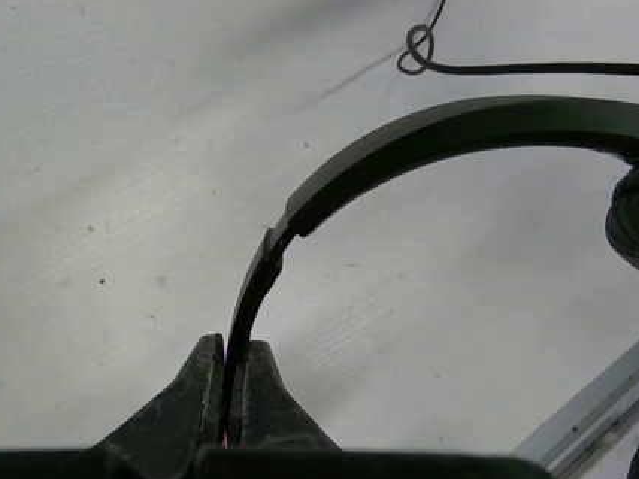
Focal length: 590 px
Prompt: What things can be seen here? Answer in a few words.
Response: Headphones, cable, gripper fingers, metal rail, pale surface.

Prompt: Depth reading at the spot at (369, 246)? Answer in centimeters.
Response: about 35.6 centimetres

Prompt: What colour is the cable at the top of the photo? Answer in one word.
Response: Black

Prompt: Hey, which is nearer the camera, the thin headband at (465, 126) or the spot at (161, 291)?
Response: the thin headband at (465, 126)

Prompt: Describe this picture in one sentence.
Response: A gripper's dark fingers are closed around one end of a black headphone headband above a pale, speckled surface, with a black cable and a metal rail nearby.

